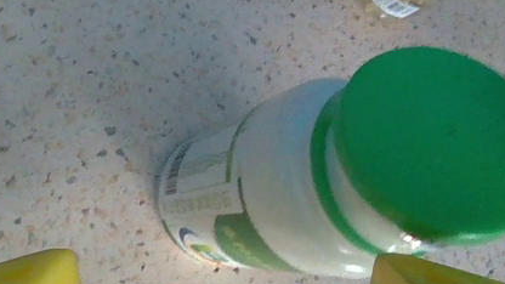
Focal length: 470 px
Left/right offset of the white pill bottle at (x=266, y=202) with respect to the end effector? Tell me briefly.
About 10 mm right, I think.

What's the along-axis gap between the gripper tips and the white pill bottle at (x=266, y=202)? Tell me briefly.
22 mm forward.

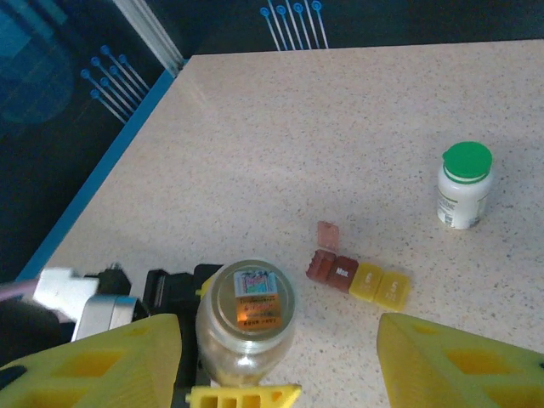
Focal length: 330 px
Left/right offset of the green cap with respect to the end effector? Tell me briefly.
About 181 mm right, I think.

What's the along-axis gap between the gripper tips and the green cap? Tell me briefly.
231 mm forward.

